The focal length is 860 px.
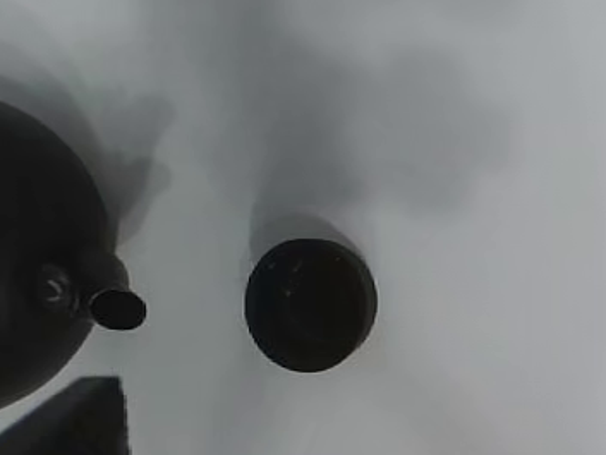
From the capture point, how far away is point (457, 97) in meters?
0.33

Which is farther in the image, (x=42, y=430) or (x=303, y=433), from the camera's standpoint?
(x=303, y=433)

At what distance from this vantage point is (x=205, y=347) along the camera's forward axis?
375mm

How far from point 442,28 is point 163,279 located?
0.16 m

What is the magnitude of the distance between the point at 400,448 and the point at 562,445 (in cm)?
6.5

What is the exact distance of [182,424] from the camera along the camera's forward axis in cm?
38.1

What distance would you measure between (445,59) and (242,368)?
0.507 feet

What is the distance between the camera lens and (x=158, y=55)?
37.2 centimetres

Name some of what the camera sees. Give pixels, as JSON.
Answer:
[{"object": "teacup", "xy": [309, 304]}]

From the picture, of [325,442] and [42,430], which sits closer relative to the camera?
[42,430]

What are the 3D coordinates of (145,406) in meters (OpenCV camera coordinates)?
(-0.068, 0.077, 0.387)

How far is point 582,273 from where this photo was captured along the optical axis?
321 millimetres

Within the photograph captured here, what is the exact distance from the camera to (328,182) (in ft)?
1.16

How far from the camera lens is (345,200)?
351 mm

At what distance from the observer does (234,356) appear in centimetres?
37.2

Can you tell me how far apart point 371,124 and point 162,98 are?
0.09 meters

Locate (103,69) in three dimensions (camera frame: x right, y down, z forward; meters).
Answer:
(-0.085, -0.068, 0.381)
